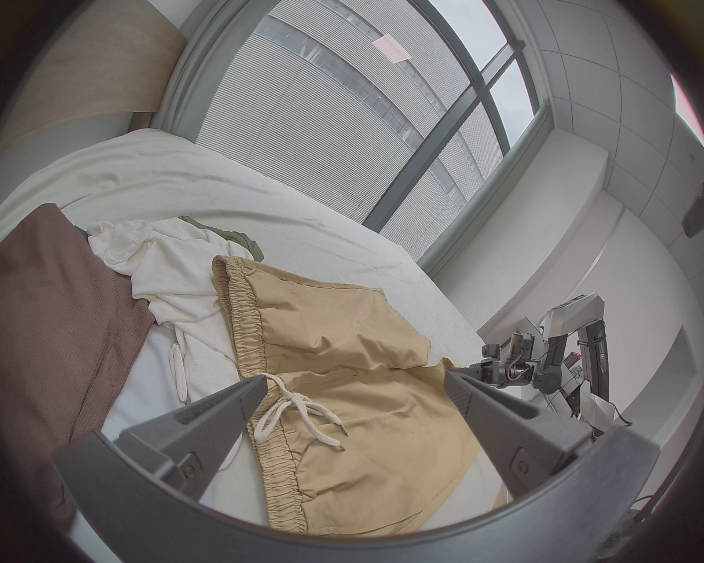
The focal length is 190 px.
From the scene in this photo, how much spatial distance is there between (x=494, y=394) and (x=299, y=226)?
0.619m

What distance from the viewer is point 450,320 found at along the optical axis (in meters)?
0.846

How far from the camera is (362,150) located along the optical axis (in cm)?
113.3

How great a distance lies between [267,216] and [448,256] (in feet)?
6.186

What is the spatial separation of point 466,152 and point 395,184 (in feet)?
2.390

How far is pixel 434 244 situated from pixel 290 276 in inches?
69.74

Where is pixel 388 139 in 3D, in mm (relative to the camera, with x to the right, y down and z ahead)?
(256, -1008, 1140)

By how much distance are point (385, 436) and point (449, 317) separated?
78.1 cm

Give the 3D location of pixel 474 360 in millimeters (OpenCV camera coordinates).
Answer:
(494, 315, 651)

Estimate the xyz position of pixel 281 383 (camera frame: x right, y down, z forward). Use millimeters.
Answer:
(-67, 97, 162)

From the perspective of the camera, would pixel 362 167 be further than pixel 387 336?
Yes

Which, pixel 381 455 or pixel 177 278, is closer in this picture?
pixel 177 278

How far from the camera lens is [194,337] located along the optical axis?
140mm

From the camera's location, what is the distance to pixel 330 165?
1.119 m

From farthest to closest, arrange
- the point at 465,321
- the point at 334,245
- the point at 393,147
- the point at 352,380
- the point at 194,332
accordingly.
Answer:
1. the point at 393,147
2. the point at 465,321
3. the point at 334,245
4. the point at 352,380
5. the point at 194,332

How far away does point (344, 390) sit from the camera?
241 mm

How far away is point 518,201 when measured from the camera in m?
1.535

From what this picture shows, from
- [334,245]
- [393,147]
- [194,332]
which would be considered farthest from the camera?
[393,147]

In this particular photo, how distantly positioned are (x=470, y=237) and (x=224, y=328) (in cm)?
223.8

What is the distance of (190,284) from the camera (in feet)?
0.538

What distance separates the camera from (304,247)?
0.500 meters

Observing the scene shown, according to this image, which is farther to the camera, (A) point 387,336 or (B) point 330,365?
(A) point 387,336

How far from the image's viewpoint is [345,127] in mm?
981
